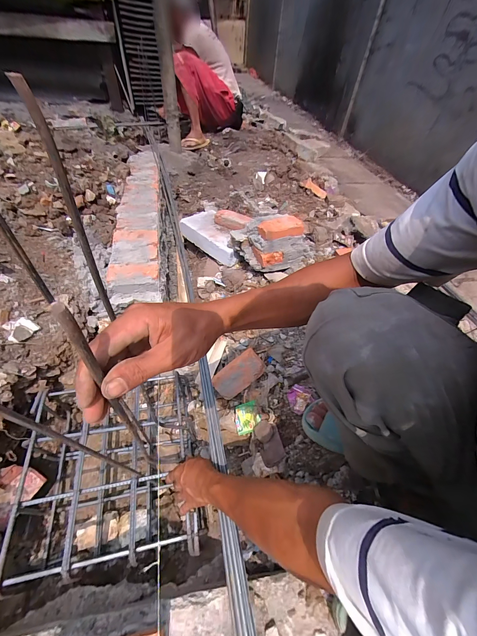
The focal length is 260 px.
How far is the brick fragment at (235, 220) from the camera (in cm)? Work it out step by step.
Edge pixels: (215, 214), (246, 224)
Physical size ~ 14.7 cm
Size in the image = sqrt((246 - 215)**2 + (224 - 214)**2) = 33 px
Distance from the camera = focal length * physical size / size in the image = 260 * 14.7 / 33 = 115.8 cm
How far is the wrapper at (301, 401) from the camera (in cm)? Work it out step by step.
Edge pixels: (309, 388), (291, 410)
Physical size ~ 7.4 cm
Size in the image = sqrt((309 - 291)**2 + (410 - 388)**2) = 28 px
Distance from the camera = focal length * physical size / size in the image = 260 * 7.4 / 28 = 68.7 cm
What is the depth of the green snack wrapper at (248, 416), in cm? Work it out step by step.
Edge pixels: (247, 402), (247, 435)
Physical size ~ 9.0 cm
Size in the image = 435 - 402 = 33 px
Distance from the camera = focal length * physical size / size in the image = 260 * 9.0 / 33 = 70.9 cm
